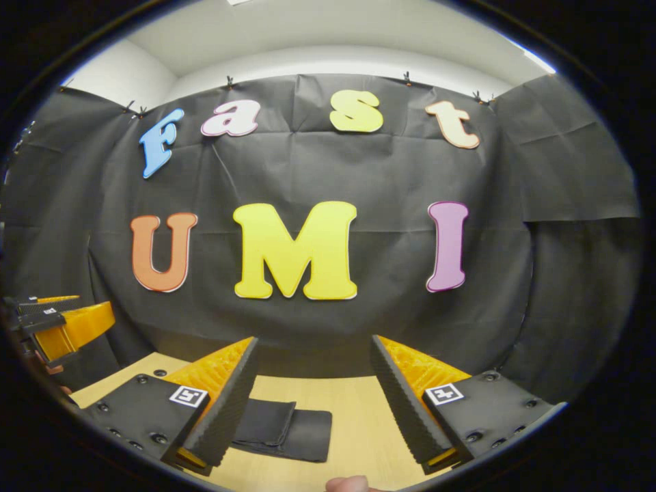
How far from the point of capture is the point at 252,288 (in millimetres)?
546

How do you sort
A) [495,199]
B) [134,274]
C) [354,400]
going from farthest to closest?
[495,199] → [134,274] → [354,400]

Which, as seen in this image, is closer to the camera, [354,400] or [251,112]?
[354,400]

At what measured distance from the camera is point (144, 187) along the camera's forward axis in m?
0.551

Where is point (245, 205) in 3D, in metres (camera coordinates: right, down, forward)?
(-0.222, -0.127, 0.555)

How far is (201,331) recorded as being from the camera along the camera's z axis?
21.27 inches

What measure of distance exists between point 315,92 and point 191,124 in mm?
470

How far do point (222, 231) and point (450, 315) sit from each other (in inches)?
29.27

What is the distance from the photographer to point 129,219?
543 millimetres

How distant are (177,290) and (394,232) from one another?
66.8cm

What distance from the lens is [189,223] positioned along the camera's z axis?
1.803 ft

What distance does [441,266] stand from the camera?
574 mm

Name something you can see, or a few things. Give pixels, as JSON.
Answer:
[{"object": "jeans", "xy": [283, 425]}]

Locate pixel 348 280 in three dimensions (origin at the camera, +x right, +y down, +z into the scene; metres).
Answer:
(0.055, 0.101, 0.557)

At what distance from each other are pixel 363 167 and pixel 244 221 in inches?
14.70

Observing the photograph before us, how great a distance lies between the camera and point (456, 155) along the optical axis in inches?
23.60

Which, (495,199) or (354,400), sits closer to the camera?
(354,400)

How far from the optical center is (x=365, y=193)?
1.899 ft
